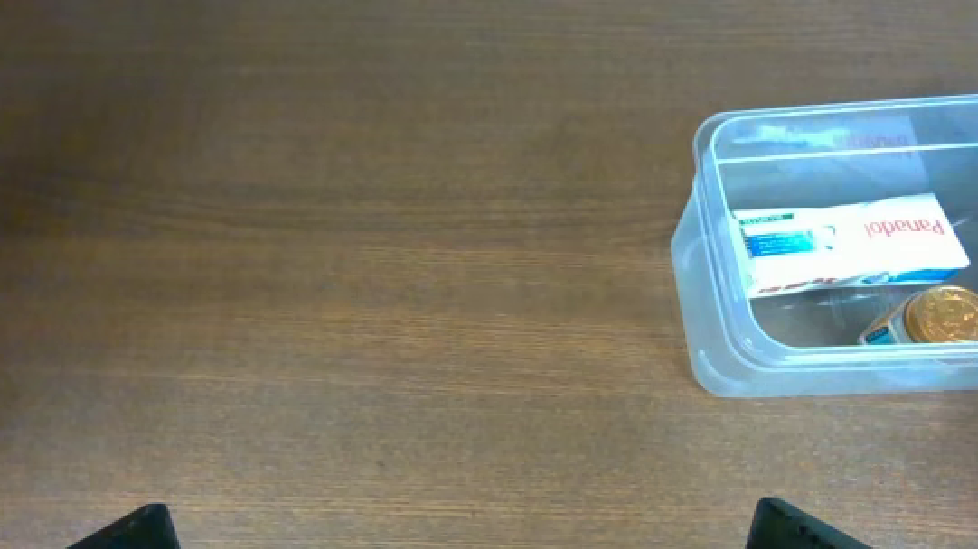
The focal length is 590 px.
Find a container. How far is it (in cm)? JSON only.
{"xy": [814, 156], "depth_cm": 31.6}
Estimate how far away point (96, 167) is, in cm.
42.7
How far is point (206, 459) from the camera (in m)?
0.34
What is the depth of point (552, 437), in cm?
33.5
